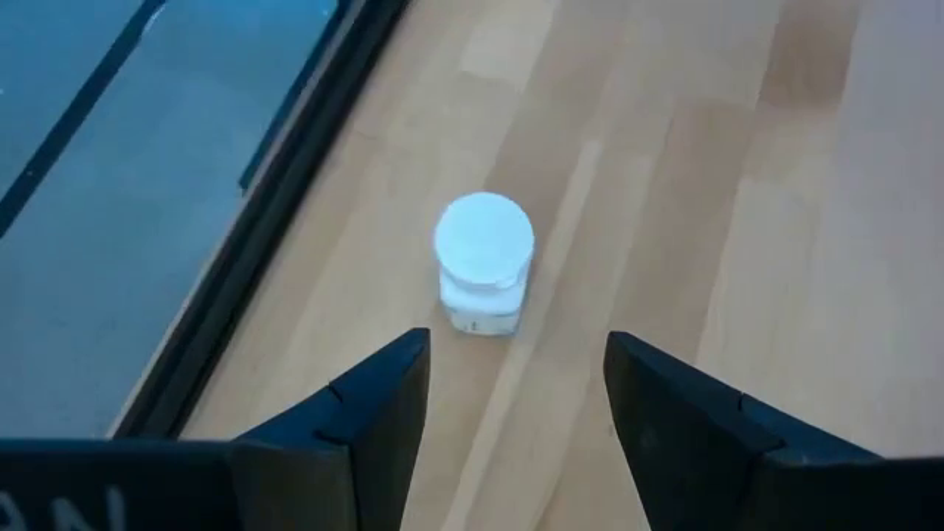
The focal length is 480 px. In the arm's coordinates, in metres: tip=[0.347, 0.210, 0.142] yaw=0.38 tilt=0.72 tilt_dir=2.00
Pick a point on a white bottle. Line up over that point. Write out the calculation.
White bottle: pixel (483, 241)
Where the gripper would land: (511, 410)
Offset right in the image ≈ -0.010 m
Offset up in the image ≈ 0.058 m
Image right, in the arm's axes = (cos(yaw), sin(yaw)) = (cos(0.38), sin(0.38)) = (0.929, 0.371)
Image up, in the arm's axes = (-sin(yaw), cos(yaw)) = (-0.371, 0.929)
Move = offset right * image right + offset up * image up = -0.010 * (0.929, 0.371) + 0.058 * (-0.371, 0.929) = (-0.031, 0.050) m
Target = tip + move = (0.347, 0.210) + (-0.031, 0.050) = (0.316, 0.260) m
Distance to move = sqrt((-0.031)^2 + 0.050^2) = 0.059 m
Lined up before moving (within 0.02 m)? 0.059 >= 0.02, so no
